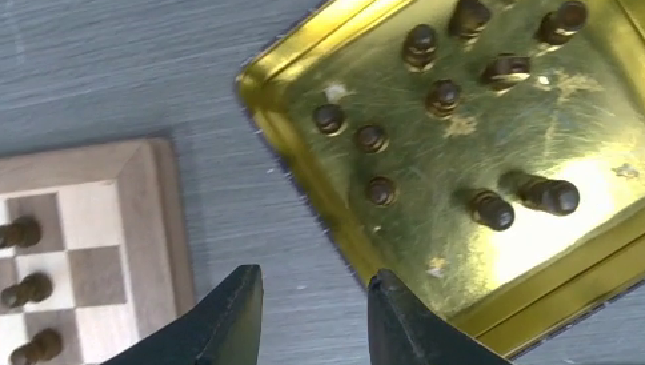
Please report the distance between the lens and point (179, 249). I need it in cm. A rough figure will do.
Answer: 30 cm
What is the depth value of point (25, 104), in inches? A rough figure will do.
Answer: 13 in
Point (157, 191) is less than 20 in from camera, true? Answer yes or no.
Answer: Yes
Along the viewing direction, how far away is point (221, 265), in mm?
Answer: 312 mm
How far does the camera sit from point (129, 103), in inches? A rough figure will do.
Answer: 12 in
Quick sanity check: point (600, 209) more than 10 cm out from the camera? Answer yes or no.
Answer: Yes
